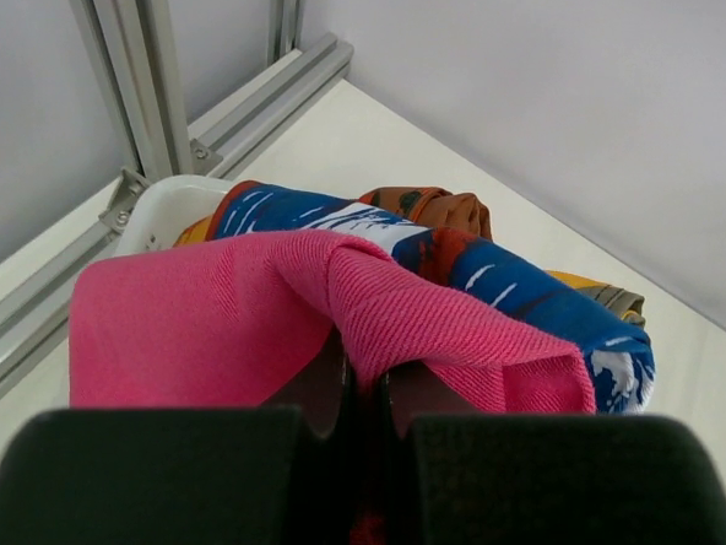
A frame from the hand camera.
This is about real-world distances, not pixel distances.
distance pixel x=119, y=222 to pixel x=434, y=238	31.8 cm
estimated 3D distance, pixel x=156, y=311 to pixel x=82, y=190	38.9 cm
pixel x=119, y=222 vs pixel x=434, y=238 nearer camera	Pixel x=434, y=238
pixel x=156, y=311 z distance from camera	15.1 cm
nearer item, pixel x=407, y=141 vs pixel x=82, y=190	Pixel x=82, y=190
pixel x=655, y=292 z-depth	55.5 cm
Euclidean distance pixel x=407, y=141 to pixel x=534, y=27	18.8 cm
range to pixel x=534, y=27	44.3 cm
